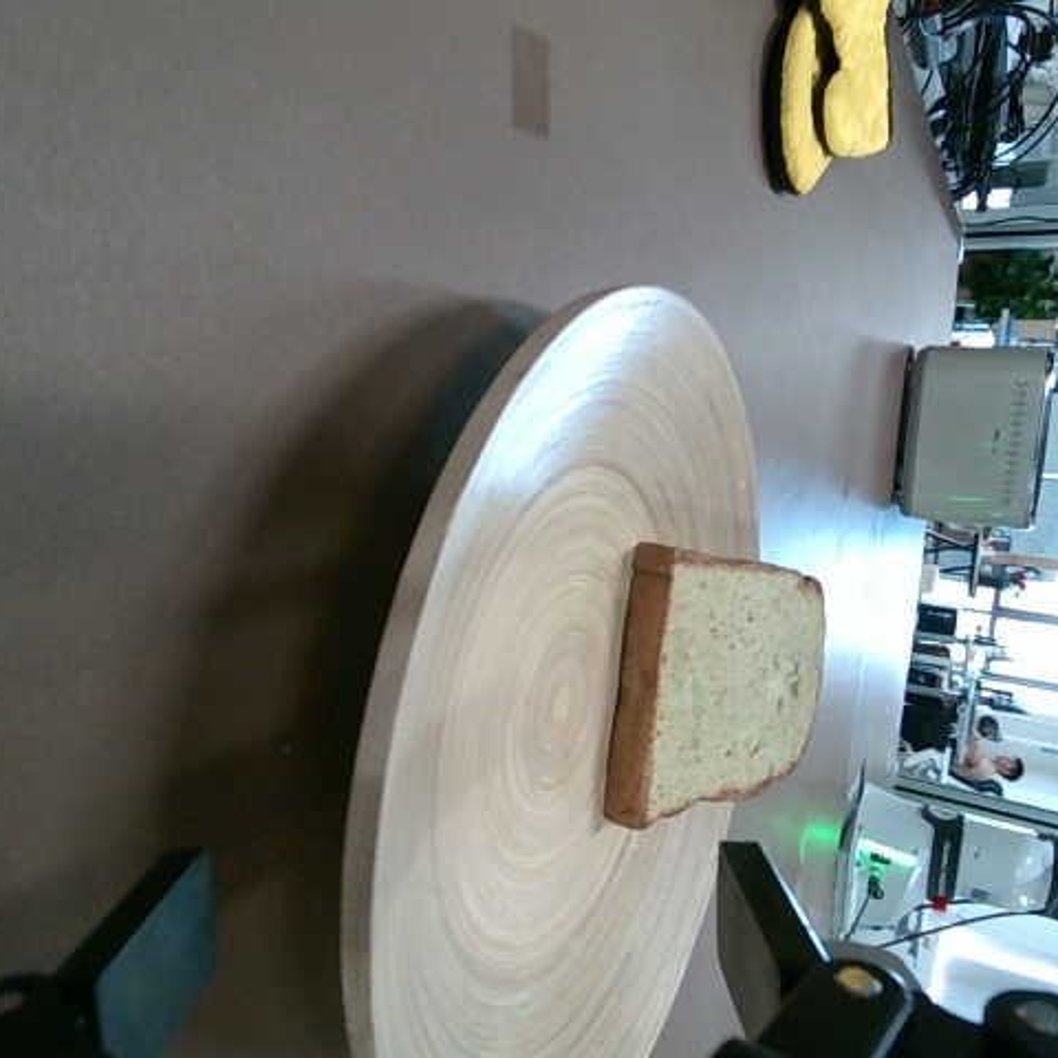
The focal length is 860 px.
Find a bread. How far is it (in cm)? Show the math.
Position in the image: (715, 706)
Endpoints: (704, 801), (734, 558)
Size in pixels = √((734 − 704)² + (801 − 558)²) = 245 px
Physical size ≈ 11.0 cm
Distance = focal length × physical size ÷ size in pixels = 860 × 11.0 ÷ 245 = 38.6 cm
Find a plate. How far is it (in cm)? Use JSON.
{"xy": [474, 838], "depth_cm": 26.5}
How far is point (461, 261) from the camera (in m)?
0.249
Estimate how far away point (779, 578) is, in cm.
40.8
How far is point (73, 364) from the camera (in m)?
0.150
